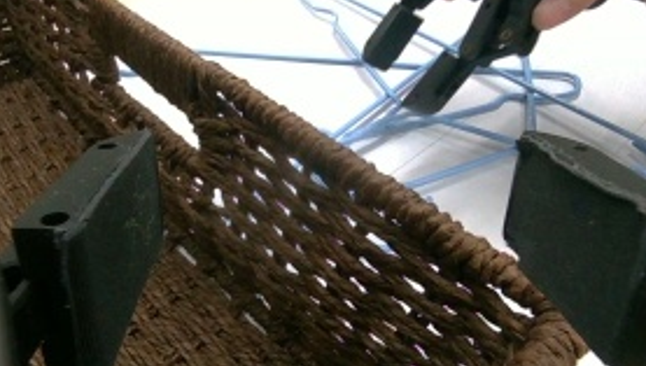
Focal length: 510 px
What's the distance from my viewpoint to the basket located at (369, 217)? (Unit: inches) 5.9 in
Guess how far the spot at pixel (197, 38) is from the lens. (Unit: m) 0.418 m
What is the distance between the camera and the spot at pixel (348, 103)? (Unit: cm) 37.2 cm
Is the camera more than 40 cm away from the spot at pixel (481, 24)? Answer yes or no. No
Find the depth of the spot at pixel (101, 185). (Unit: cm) 8.1 cm
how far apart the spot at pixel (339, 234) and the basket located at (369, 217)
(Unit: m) 0.018 m
